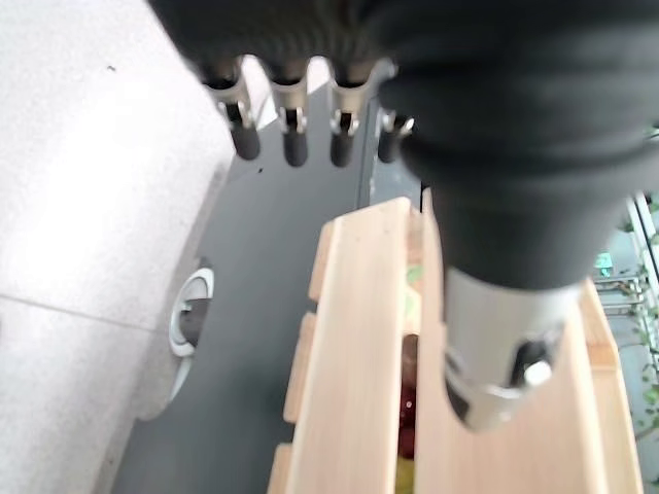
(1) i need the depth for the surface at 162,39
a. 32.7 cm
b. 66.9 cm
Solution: b
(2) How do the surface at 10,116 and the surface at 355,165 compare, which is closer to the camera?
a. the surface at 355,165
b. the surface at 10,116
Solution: a
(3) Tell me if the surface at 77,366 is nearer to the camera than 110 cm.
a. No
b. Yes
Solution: b
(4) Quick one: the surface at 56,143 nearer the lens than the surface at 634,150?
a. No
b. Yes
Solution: a
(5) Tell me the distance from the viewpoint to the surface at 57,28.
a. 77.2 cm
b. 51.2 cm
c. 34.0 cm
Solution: b
